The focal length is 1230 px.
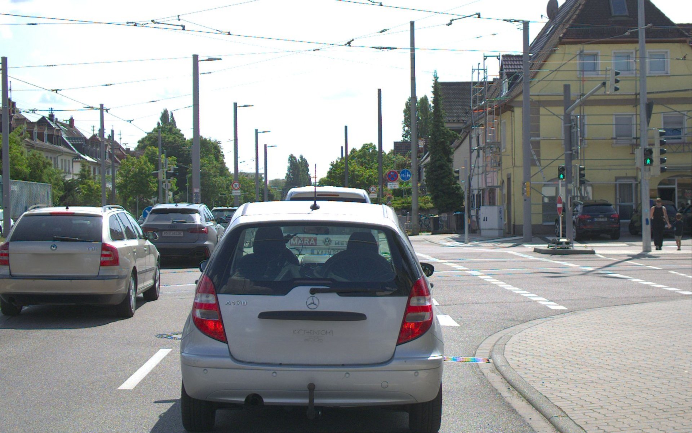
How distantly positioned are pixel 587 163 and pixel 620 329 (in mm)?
42214

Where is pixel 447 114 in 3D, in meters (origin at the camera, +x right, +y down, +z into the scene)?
(6.56, -6.11, 77.93)

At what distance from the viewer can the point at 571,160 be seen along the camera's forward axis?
5685 centimetres

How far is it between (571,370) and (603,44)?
154 ft

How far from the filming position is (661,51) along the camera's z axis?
56886 mm

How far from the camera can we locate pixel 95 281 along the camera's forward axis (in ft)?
49.7

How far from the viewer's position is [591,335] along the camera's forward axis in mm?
14935

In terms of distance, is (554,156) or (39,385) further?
(554,156)

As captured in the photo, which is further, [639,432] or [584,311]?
[584,311]

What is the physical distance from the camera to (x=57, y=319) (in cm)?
1613

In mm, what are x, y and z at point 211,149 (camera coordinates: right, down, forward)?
(-6383, -3022, 59657)

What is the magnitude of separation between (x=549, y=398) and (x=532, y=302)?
9.68 metres

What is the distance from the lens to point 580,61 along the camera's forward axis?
56.8 metres

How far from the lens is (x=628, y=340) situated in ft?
46.5

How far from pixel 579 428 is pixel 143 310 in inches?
373

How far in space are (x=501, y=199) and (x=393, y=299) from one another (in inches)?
2314

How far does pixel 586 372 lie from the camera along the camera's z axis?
11537mm

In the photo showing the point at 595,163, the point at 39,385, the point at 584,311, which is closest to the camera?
the point at 39,385

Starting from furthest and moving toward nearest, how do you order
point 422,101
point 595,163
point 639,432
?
point 422,101 → point 595,163 → point 639,432

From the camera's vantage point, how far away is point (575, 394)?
1018cm

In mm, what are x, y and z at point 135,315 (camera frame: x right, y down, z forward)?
(-2678, 1324, 15889)

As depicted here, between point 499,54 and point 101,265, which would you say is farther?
point 499,54

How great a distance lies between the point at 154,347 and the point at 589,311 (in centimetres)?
777
